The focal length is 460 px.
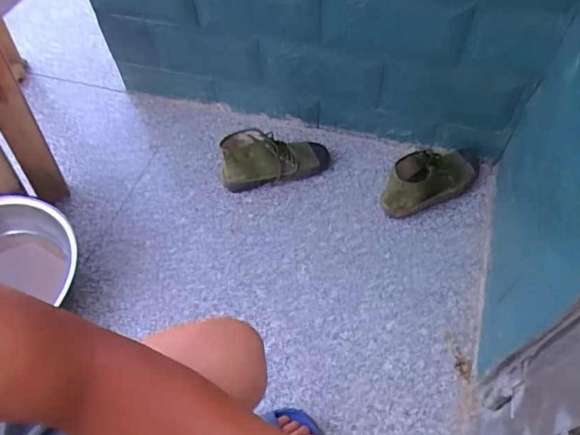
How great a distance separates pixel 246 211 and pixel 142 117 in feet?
1.249

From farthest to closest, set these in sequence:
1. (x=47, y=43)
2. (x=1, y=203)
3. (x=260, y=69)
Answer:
(x=47, y=43)
(x=260, y=69)
(x=1, y=203)

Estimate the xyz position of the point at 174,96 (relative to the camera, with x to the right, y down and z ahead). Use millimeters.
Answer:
(-291, -305, 1153)

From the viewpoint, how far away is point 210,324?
0.405 meters

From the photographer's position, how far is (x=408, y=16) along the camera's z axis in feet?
3.123

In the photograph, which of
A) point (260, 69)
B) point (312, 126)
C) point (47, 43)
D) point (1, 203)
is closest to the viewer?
point (1, 203)

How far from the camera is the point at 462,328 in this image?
0.866m

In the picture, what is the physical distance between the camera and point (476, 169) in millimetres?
1085

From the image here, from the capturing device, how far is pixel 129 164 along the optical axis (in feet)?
3.560

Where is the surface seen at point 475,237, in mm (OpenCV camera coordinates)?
(400, 43, 998)

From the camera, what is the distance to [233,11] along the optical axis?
0.907 meters

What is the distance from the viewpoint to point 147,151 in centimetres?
109.9

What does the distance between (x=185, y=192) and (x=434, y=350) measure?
2.027 ft

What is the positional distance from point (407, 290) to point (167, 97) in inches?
28.85

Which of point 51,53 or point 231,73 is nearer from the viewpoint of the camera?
point 231,73

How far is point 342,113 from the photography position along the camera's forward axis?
1097 mm

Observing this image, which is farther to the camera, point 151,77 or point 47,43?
point 47,43

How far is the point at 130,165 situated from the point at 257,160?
322 mm

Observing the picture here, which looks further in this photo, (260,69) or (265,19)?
(260,69)

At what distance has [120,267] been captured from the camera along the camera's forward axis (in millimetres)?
955

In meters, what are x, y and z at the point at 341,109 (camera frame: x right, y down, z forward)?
(0.121, -0.256, 1.088)

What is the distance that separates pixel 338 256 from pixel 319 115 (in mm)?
373

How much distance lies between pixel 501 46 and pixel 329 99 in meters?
0.373
